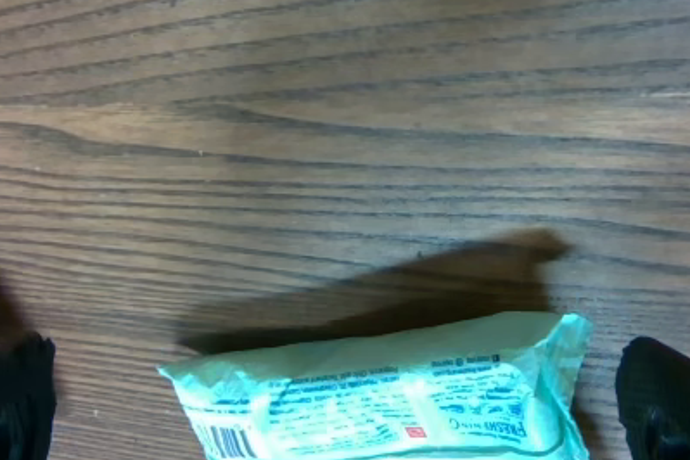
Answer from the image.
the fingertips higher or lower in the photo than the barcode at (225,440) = higher
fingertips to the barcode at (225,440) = 8.7cm
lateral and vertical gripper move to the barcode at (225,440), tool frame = 3.6cm to the left, then 6.9cm down
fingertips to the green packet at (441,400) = 5.5cm
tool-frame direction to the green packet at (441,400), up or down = down
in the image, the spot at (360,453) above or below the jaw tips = below
